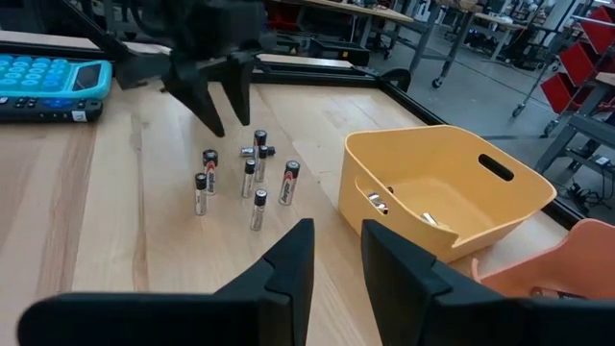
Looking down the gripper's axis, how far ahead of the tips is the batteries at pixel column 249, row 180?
About 8 inches

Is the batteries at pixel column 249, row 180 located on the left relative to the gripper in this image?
Yes

